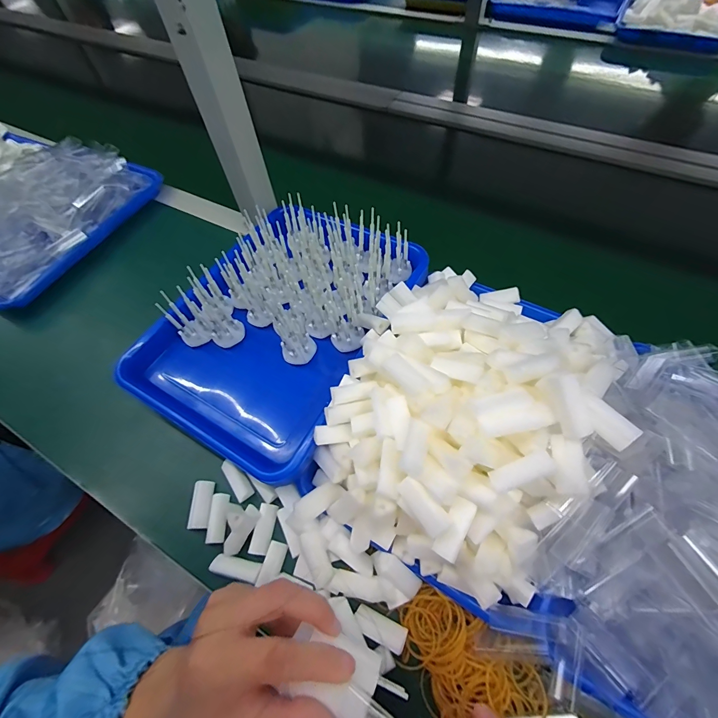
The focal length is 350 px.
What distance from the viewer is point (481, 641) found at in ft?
0.97

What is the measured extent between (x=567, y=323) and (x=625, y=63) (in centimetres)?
103.1

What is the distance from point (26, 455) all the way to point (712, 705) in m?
1.05

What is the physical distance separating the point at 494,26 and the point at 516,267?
2.701 ft

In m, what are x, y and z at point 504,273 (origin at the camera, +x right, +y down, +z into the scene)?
(0.649, -0.382, 1.571)

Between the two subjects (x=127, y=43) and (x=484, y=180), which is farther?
(x=127, y=43)

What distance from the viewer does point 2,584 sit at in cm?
102.9

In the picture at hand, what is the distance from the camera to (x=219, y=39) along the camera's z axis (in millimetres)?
362

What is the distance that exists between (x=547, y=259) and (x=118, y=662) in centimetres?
161.3

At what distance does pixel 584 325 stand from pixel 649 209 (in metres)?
1.10

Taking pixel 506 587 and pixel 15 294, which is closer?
pixel 506 587

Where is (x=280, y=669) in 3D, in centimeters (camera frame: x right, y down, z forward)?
(-4.2, 16.7, 18.9)

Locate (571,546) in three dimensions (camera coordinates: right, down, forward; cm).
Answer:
(16.1, 14.2, 26.6)

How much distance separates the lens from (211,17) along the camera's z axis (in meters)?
0.34

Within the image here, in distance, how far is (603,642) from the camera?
0.866 feet

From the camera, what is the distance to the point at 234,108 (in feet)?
1.35

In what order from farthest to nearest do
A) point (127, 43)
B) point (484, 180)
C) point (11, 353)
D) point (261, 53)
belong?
point (127, 43) > point (261, 53) > point (484, 180) > point (11, 353)

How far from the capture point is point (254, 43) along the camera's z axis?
5.252 feet

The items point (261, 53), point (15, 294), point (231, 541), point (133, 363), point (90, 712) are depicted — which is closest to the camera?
point (90, 712)

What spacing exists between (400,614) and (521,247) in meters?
1.49

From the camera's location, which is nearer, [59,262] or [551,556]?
[551,556]

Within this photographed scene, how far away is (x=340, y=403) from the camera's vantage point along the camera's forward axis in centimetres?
33.1

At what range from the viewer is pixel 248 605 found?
21.0cm
